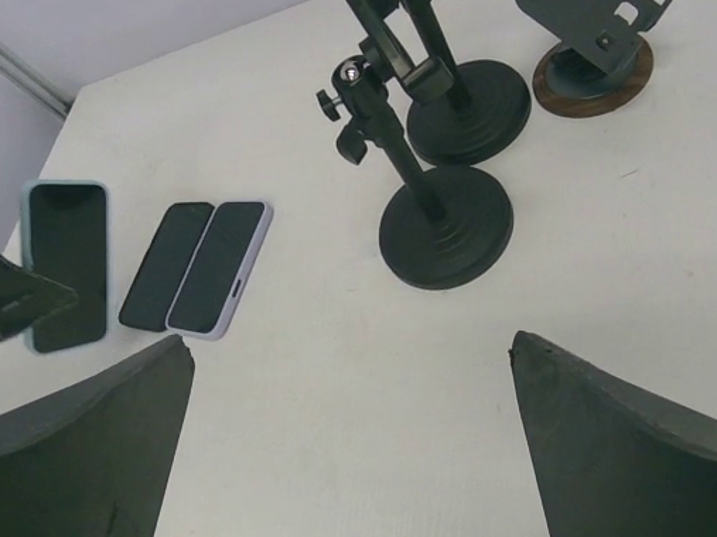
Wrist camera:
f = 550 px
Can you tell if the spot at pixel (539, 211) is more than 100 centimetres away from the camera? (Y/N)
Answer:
N
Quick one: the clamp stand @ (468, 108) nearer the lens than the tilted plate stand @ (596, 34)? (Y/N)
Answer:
N
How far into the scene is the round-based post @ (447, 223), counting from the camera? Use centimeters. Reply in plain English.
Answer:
43.5 centimetres.
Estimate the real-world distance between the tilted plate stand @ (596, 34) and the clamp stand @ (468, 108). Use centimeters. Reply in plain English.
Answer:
About 11.7 centimetres.
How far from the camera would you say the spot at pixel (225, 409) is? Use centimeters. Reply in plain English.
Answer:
Around 47.3 centimetres.
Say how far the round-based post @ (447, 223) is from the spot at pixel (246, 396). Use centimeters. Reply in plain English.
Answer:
Straight line: 22.2 centimetres.
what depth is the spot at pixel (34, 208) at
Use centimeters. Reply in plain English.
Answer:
46.7 centimetres, roughly.
